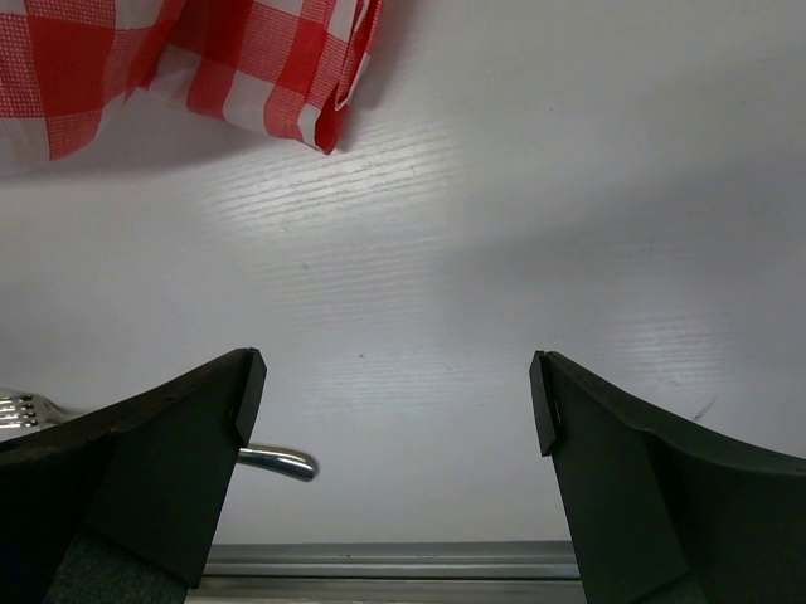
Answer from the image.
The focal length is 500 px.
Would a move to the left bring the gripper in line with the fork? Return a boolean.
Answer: True
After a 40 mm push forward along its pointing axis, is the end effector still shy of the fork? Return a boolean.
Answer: True
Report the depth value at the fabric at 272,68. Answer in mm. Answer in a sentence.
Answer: The picture puts the fabric at 272,68 at a depth of 243 mm.
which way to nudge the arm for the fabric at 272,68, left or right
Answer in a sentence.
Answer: Relative to the end effector, the fabric at 272,68 falls on the left.
